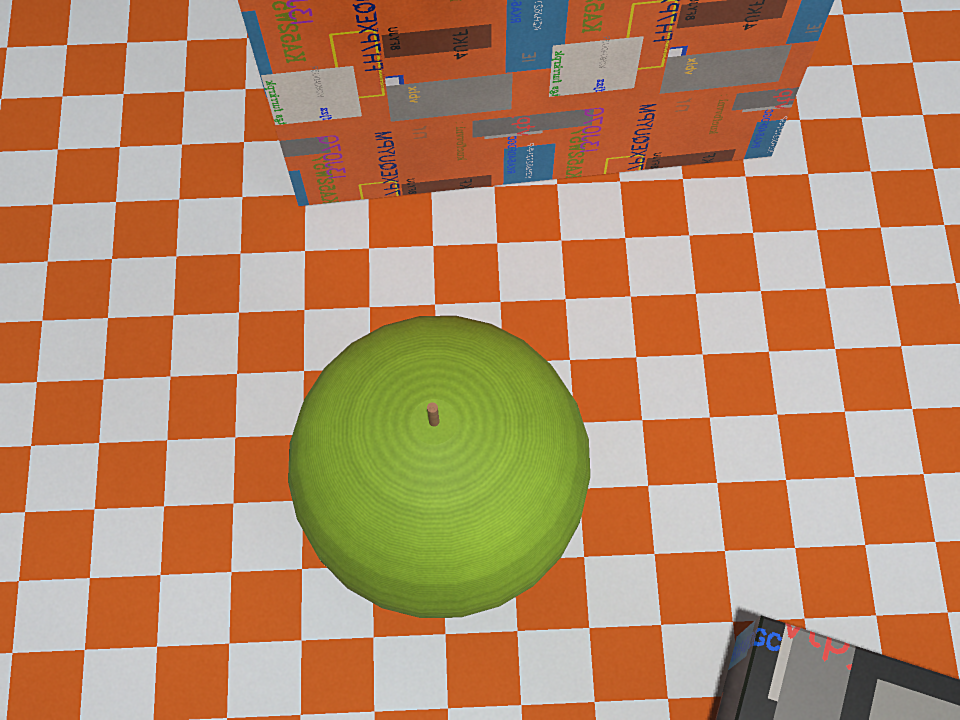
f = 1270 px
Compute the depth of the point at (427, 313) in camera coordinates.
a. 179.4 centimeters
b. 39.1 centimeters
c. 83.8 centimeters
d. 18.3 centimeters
b
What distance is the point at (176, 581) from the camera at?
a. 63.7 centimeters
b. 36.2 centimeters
b
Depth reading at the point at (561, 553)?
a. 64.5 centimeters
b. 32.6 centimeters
b
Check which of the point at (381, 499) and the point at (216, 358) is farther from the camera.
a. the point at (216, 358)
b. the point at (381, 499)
a
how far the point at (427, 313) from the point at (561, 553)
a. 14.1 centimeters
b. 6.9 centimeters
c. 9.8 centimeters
c
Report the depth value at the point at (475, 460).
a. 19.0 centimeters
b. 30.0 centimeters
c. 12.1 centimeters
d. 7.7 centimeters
b
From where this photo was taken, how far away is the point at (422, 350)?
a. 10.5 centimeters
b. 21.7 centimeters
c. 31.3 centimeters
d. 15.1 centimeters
c
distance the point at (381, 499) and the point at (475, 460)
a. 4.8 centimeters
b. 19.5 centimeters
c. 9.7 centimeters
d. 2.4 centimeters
d
